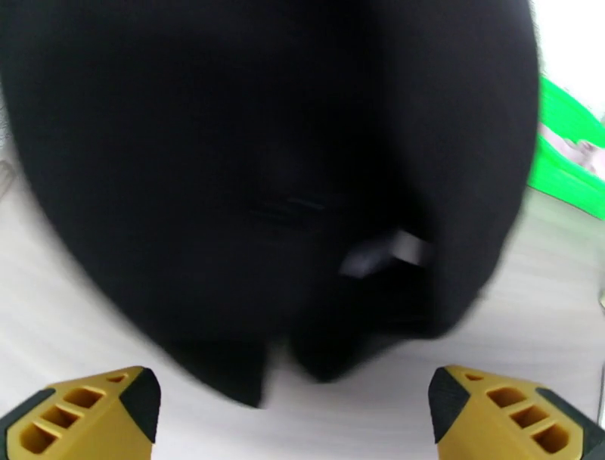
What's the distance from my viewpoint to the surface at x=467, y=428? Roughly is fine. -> 6 cm
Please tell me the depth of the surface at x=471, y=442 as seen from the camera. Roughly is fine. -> 6 cm
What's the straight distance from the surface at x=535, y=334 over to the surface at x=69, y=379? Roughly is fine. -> 47 cm
